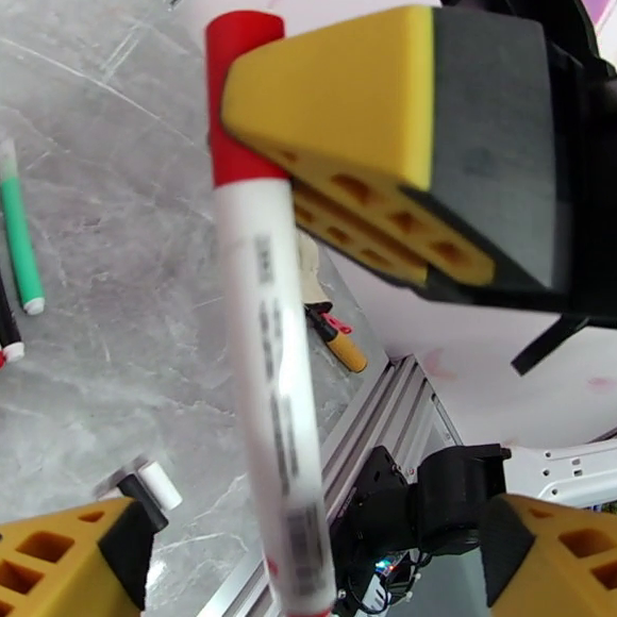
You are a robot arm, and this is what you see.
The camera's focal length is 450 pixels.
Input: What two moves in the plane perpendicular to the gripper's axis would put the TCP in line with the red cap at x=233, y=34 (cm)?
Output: Left 2.0 centimetres, then up 9.8 centimetres.
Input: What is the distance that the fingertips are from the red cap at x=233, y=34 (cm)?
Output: Approximately 10.6 centimetres.
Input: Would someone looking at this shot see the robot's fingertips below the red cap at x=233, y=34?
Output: Yes.
